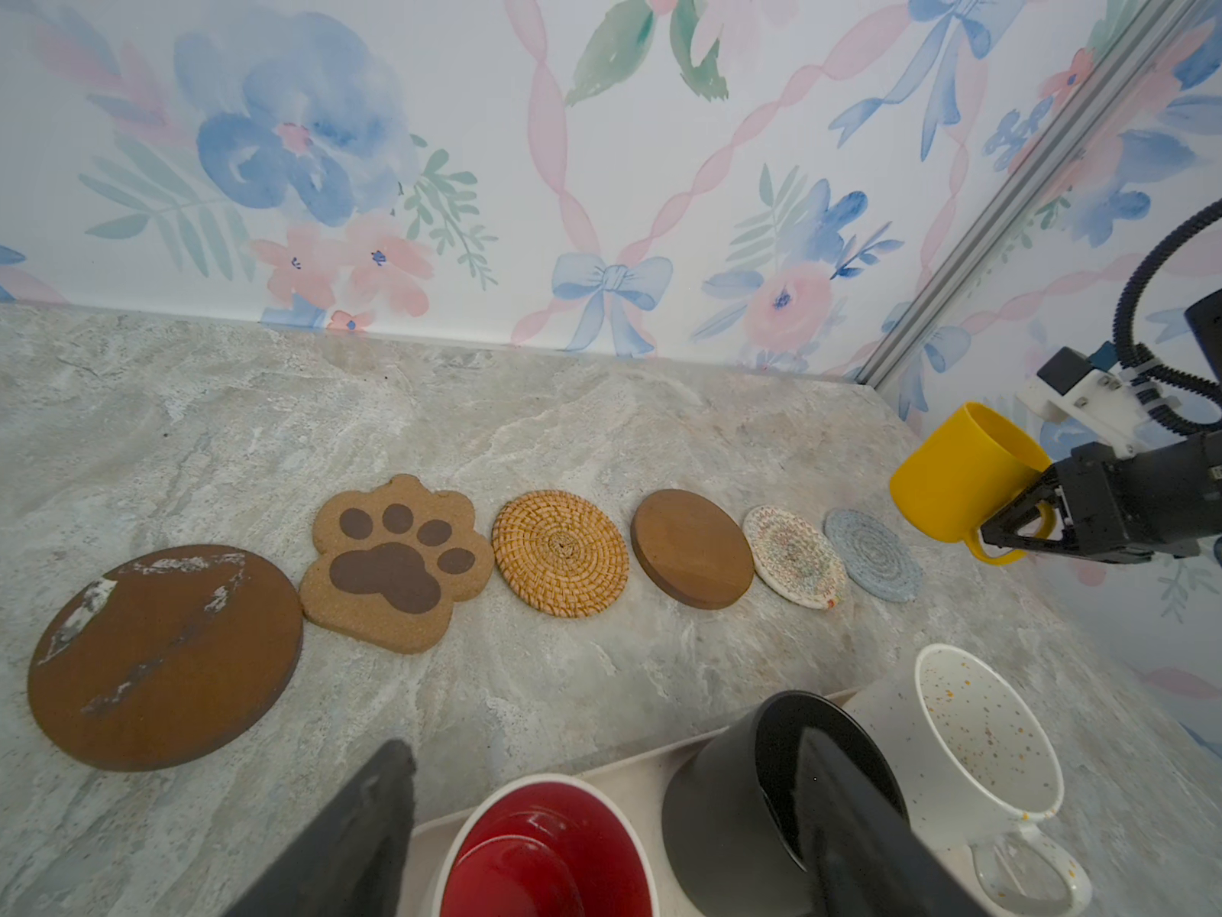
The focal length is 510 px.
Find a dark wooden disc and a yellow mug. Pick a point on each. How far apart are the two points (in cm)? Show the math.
Dark wooden disc: pixel (163, 663), depth ≈ 25.1 cm
Yellow mug: pixel (977, 460), depth ≈ 39.5 cm
Offset in the image plane ≈ 51.6 cm
Depth offset = 39.5 - 25.1 = 14.4 cm
Straight-line distance = √(offset in the image plane² + depth offset²) = √(51.6² + 14.4²) = 53.6 cm
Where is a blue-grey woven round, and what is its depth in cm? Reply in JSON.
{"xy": [880, 565], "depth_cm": 51.0}
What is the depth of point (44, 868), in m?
0.20
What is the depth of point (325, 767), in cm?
25.6
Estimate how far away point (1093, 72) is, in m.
0.59
